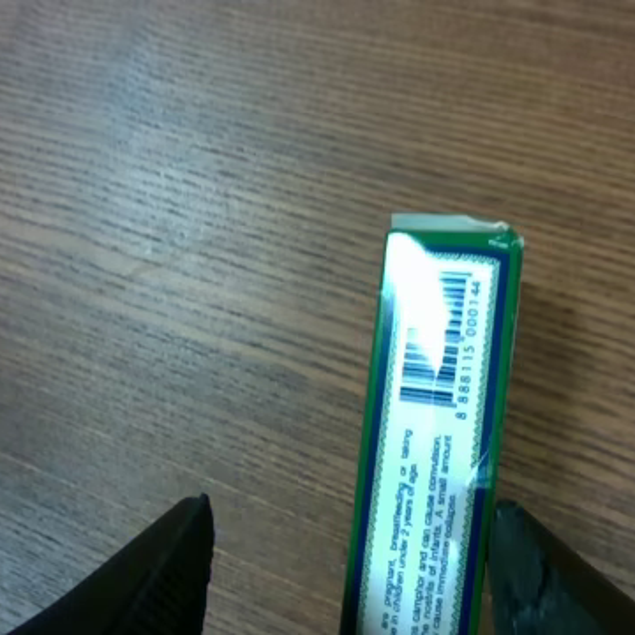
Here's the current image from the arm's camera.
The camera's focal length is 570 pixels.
**Looking at this frame, should the TCP go left to align with the white barcode label near [443, 283]?**
Nope

**End effector frame, image vertical: up or down toward the white barcode label near [443, 283]?**
up

